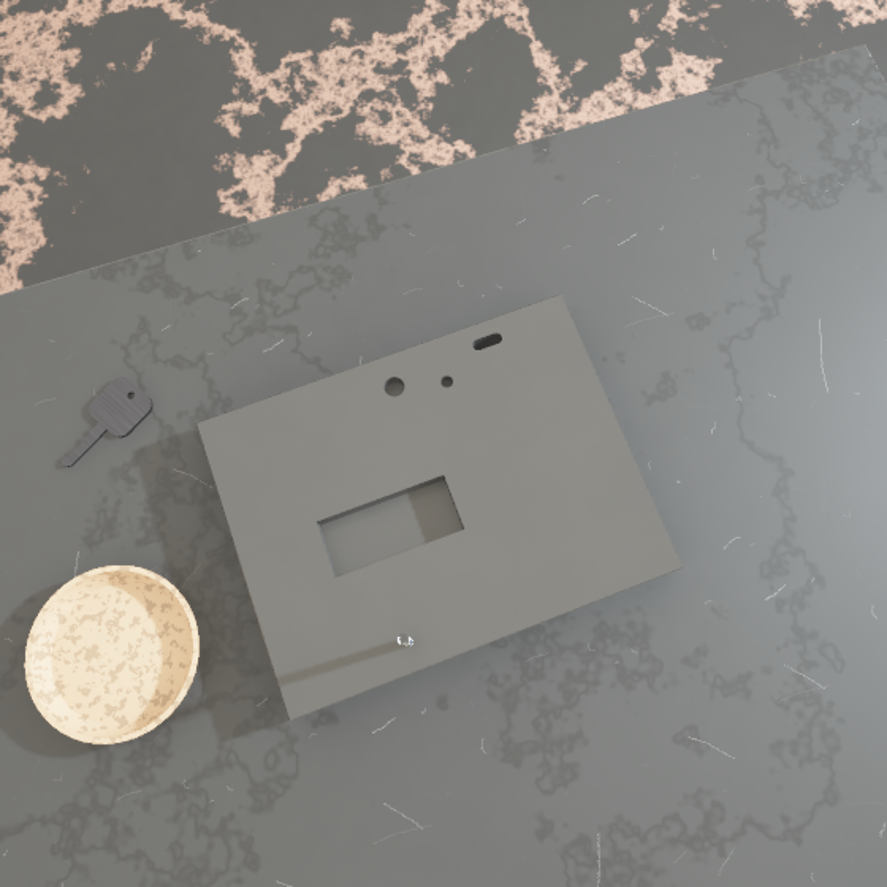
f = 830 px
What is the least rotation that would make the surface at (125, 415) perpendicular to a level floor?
90 deg.
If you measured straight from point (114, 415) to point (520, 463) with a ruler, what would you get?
21 cm.
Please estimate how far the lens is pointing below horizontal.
76 deg.
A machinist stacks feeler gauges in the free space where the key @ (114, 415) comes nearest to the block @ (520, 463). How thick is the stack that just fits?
3 cm.
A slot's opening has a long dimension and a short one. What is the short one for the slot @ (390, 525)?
3 cm.
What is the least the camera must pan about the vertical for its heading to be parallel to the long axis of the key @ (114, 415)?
41 deg.
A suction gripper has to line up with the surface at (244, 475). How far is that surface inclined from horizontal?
0 deg.
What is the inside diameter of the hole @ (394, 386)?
1 cm.
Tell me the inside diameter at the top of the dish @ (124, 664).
8 cm.
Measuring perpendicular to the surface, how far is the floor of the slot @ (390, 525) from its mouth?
1 cm.
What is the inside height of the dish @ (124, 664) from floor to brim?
1 cm.
